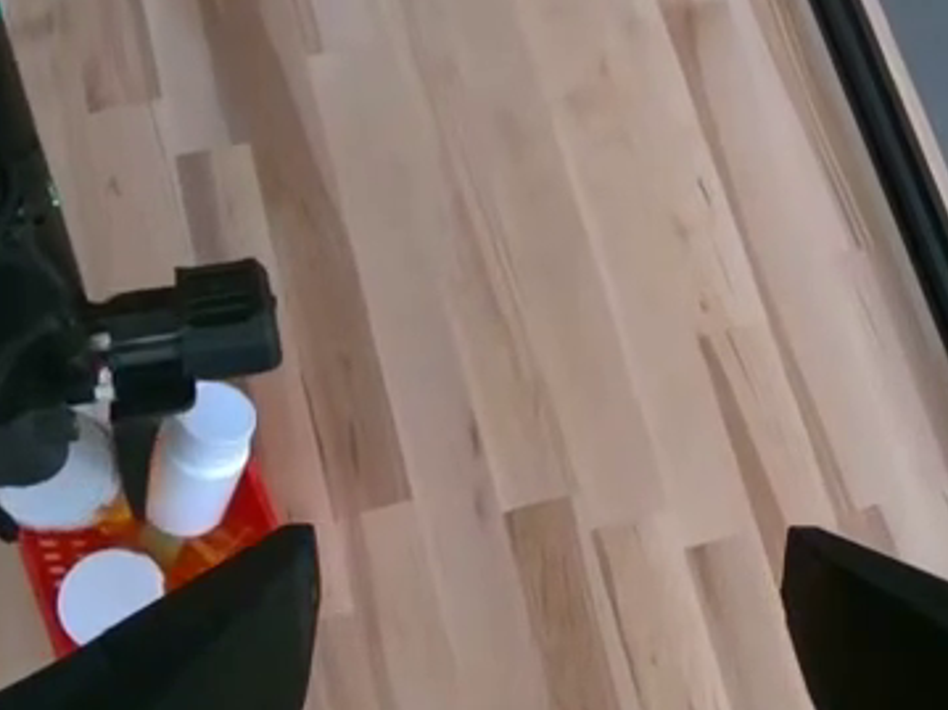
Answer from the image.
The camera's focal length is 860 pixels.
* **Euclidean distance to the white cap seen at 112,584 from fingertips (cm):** 33
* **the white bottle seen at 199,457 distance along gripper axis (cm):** 25
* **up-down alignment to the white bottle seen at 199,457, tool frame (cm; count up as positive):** -9
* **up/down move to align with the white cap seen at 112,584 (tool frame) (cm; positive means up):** -15
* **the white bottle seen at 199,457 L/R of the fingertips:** left
